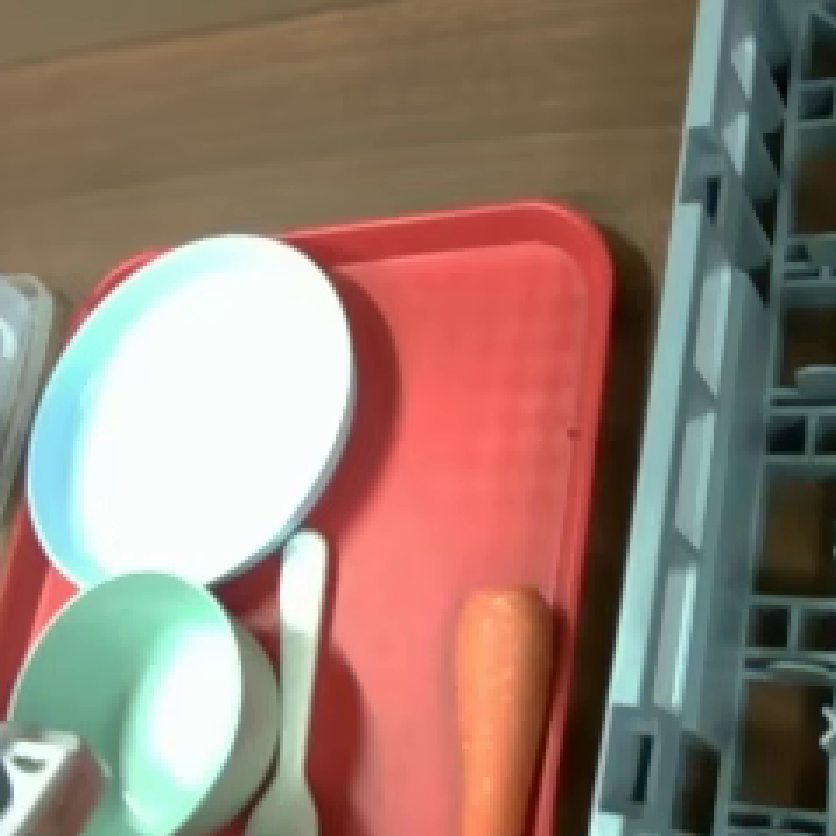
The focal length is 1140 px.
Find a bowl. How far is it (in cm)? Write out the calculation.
Pixel: (148, 680)
Endpoints: (94, 586), (202, 833)
Size in the image = √((202 − 94)² + (833 − 586)²) = 270 px
True size ≈ 11.5 cm
Distance = focal length × true size / size in the image = 1140 × 11.5 / 270 = 48.6 cm
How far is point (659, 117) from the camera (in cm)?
49.7
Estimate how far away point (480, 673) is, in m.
0.407
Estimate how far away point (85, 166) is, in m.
0.651
